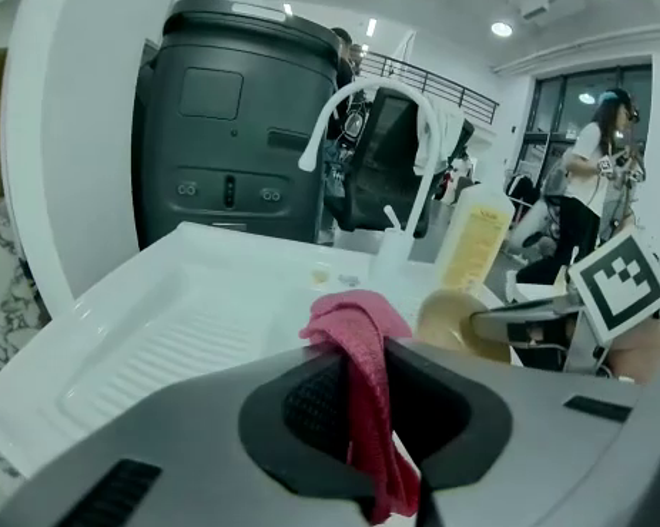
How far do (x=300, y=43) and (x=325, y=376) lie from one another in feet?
2.29

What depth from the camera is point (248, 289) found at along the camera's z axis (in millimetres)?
380

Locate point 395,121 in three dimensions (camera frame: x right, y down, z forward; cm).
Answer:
(23.8, -54.3, 68.8)

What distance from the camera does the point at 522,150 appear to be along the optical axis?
386.6 cm

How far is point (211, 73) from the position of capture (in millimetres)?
395

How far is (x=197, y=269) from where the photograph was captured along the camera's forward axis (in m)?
0.38

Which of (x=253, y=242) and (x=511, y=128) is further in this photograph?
(x=511, y=128)

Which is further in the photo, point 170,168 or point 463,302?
point 170,168

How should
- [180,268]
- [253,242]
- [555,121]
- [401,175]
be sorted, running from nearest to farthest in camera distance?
[180,268] → [253,242] → [401,175] → [555,121]

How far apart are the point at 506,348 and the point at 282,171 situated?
638 millimetres

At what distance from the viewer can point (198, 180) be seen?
53.0 cm

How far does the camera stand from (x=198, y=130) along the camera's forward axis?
1.520ft

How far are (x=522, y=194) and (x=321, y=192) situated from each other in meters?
5.36

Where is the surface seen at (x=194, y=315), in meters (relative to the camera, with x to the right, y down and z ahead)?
(-0.219, 0.087, 0.329)

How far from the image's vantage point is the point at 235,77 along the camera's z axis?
41.8 cm

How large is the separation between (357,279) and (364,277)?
0.055 ft

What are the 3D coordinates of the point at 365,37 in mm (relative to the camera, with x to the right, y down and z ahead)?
(634, -5477, 3533)

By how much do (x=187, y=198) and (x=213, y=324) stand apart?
410 mm

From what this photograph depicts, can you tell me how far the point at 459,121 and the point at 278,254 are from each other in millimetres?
813

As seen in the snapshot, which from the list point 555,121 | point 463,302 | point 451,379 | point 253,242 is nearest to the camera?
point 451,379

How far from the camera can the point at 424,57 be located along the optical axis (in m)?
3.59

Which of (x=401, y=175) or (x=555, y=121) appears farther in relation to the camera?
(x=555, y=121)

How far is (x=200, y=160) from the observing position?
504 millimetres
